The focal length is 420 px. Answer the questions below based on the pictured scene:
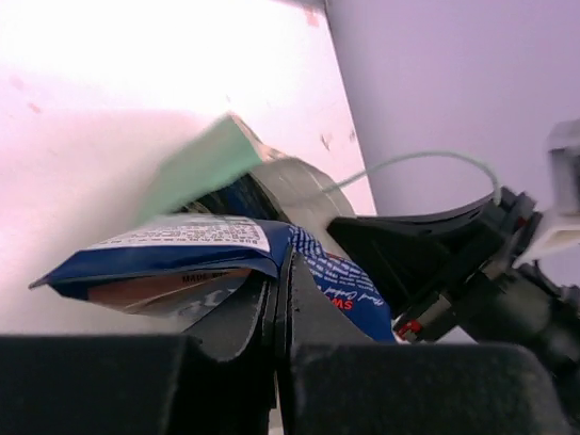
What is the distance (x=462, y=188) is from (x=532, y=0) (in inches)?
12.20

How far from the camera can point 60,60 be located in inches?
17.45

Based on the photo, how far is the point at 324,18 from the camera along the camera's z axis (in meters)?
0.79

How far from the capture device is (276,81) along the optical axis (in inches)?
26.06

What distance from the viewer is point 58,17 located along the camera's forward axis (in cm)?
45.0

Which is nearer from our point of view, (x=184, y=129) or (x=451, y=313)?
(x=451, y=313)

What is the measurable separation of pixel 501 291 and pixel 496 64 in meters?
0.58

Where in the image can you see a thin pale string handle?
(424, 154)

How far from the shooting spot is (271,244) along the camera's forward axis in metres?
0.14

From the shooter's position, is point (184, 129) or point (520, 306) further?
point (184, 129)

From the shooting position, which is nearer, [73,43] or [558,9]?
[73,43]

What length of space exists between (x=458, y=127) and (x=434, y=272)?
1.777ft

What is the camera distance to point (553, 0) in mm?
595

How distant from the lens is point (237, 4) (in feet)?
2.09

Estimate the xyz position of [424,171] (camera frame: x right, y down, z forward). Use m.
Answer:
(0.254, -0.087, 0.773)

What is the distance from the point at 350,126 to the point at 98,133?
1.509ft

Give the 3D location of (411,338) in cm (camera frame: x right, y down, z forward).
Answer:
(7.8, 7.8, 26.5)

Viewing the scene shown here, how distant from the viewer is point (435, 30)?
723 millimetres
